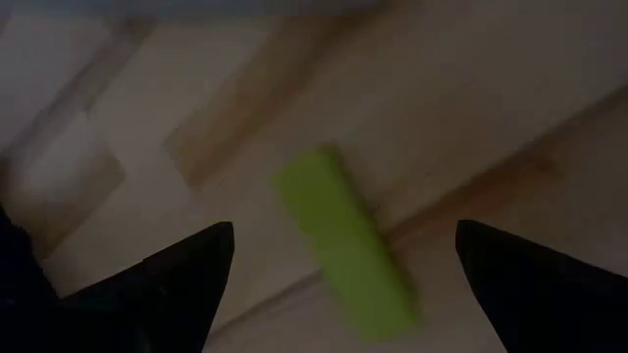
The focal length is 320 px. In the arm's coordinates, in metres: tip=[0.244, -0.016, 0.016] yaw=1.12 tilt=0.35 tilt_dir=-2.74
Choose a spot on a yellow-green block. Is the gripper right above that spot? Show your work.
Yellow-green block: pixel (342, 244)
Spot straight below the gripper: (352, 222)
Gap right in the image ~ -0.004 m
Gap up in the image ~ -0.008 m
Image right, in the arm's axes = (cos(yaw), sin(yaw)) = (cos(1.12), sin(1.12)) = (0.436, 0.900)
Image up, in the arm's axes = (-sin(yaw), cos(yaw)) = (-0.900, 0.436)
Move = gap right * image right + gap up * image up = -0.004 * (0.436, 0.900) + (-0.008) * (-0.900, 0.436) = (0.005, -0.007) m
Goal = tip + move = (0.244, -0.016) + (0.005, -0.007) = (0.249, -0.023) m
Length of the move = sqrt(0.005**2 + (-0.007)**2) = 0.009 m
Lined up (within 0.02 m)? 0.009 < 0.02, so yes
